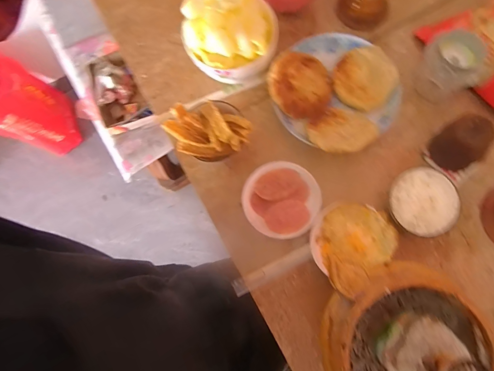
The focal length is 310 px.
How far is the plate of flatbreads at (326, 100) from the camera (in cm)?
44.2
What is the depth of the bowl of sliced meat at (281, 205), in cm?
42.5
